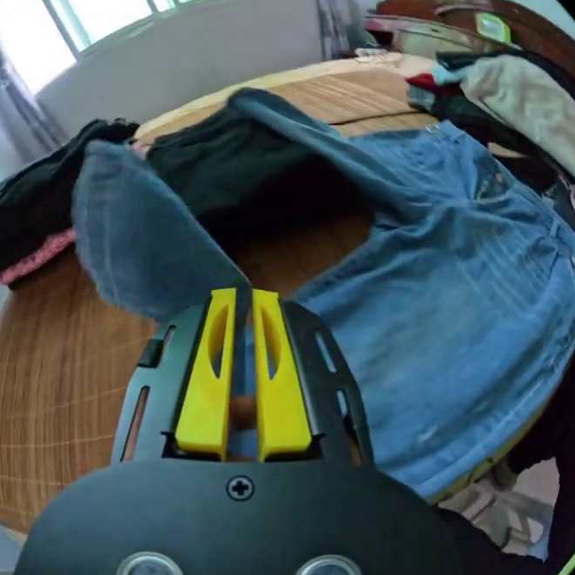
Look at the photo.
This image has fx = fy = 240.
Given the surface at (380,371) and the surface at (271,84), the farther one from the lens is the surface at (271,84).
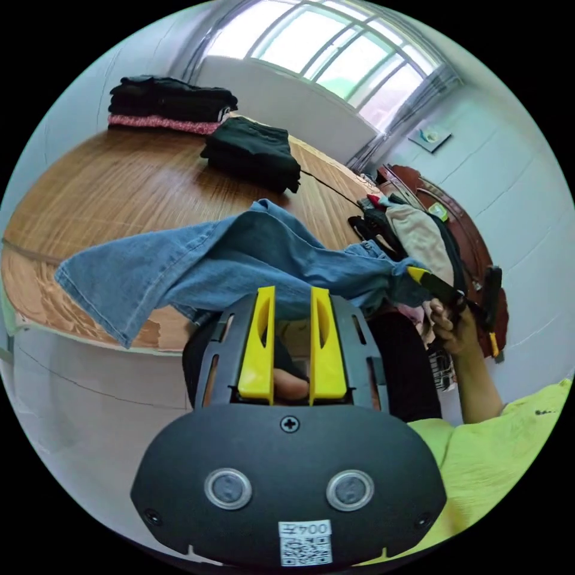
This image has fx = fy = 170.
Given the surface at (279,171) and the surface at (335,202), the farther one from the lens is the surface at (335,202).
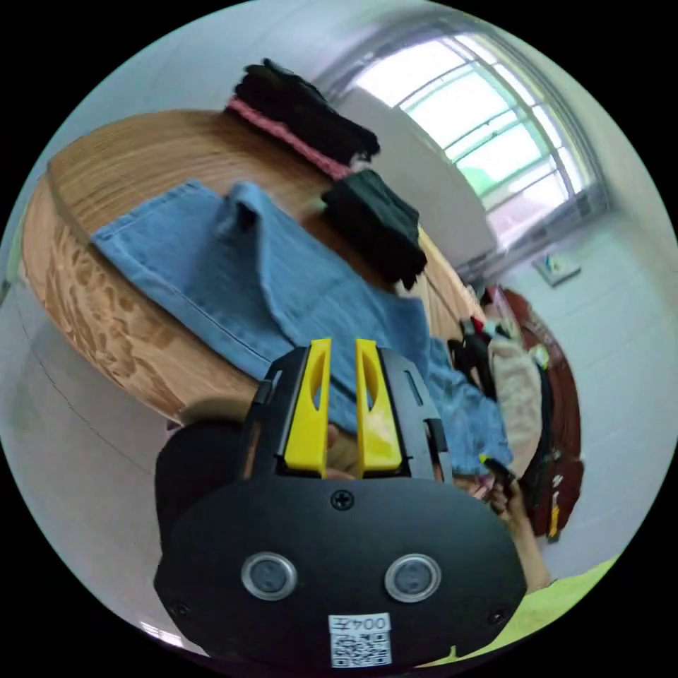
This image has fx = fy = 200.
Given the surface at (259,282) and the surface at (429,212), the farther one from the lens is the surface at (429,212).
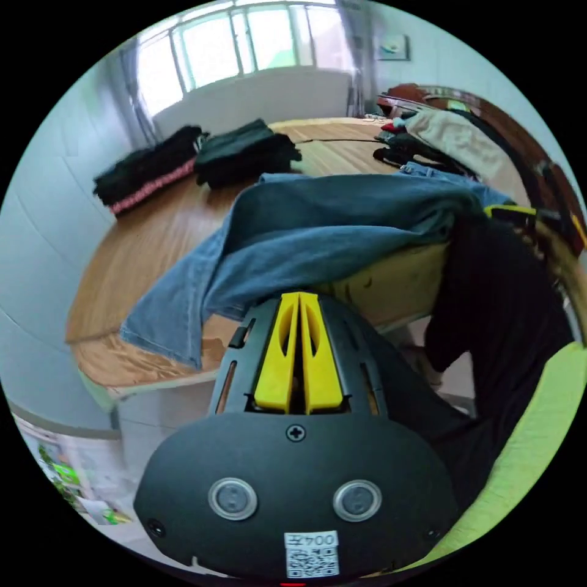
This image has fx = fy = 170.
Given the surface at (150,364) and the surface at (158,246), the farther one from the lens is the surface at (158,246).
